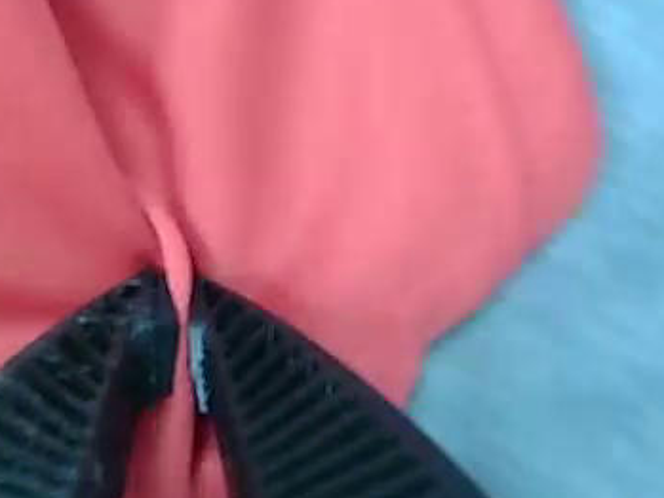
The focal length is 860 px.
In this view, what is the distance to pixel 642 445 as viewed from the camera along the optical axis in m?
0.137

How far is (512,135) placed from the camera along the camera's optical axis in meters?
0.122

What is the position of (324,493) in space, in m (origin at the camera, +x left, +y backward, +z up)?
(0.001, -0.092, -0.025)

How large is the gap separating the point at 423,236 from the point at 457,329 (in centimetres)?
1.5

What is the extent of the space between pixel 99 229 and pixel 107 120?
0.016 m

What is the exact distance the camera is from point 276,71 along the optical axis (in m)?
0.118

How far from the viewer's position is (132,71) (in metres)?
0.116

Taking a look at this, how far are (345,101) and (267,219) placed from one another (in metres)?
0.020

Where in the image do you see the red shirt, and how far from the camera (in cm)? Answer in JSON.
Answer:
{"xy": [18, 16], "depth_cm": 11.1}

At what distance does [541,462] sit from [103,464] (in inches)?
2.72

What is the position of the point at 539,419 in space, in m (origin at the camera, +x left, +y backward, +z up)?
(-0.030, -0.136, -0.025)

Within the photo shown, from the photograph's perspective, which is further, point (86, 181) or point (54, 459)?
point (86, 181)

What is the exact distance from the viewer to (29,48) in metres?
0.112

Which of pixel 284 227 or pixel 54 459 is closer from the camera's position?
pixel 54 459

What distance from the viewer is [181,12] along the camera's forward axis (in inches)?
4.44

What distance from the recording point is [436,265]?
12.4cm

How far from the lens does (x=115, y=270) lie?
4.94 inches
